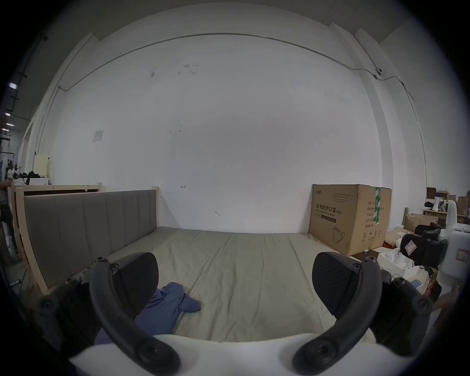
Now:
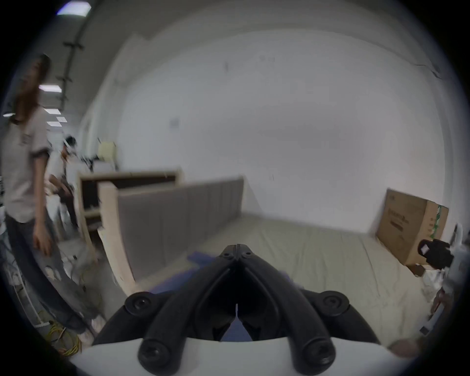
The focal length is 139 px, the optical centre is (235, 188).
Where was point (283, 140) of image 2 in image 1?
[194, 149]
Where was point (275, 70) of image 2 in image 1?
[197, 81]
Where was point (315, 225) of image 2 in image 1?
[236, 232]
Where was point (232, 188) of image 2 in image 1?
[139, 198]
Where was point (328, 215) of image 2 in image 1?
[247, 220]
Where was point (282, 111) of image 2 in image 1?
[196, 120]
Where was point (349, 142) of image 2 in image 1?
[264, 145]
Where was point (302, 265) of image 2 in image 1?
[206, 275]
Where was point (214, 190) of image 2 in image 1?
[114, 199]
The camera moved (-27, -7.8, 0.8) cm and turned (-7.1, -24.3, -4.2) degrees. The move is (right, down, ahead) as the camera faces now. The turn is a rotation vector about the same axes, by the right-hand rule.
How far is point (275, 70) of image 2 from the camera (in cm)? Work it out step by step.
Match in image 1: (197, 81)
Lens distortion: too large to triangulate
Depth by eye: about 113.2 cm
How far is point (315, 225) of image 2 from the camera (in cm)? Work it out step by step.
Match in image 1: (236, 232)
Lens distortion: too large to triangulate
Depth by eye: about 116.6 cm
